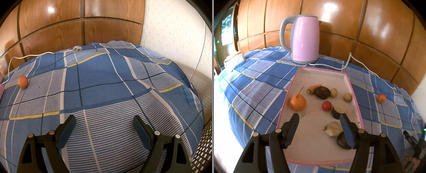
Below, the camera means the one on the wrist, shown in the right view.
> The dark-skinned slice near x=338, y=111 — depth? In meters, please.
0.178 m
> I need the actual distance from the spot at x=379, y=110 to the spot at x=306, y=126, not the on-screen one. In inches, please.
10.3 in
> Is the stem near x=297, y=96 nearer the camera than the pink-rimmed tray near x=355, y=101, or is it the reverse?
the stem
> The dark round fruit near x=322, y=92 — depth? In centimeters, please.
22.0 cm
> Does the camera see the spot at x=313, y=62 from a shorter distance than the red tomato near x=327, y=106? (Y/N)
N
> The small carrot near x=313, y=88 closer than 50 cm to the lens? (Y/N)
Y
